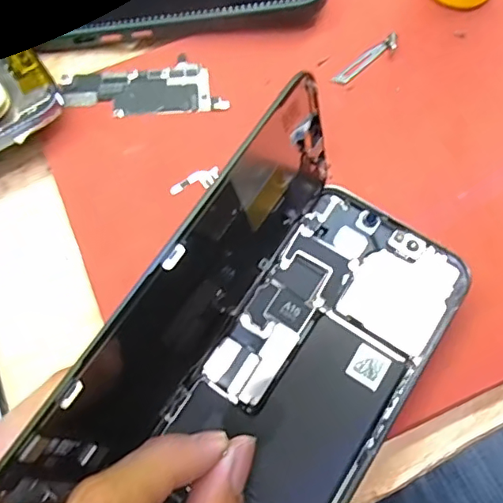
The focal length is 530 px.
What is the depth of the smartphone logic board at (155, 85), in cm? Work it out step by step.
Endpoints: (61, 91), (209, 83)
True size ≈ 6.7 cm
Size in pixels = √((209 − 61)² + (91 − 83)²) = 148 px
Depth = focal length × true size / size in pixels = 530 × 6.7 / 148 = 24.0 cm
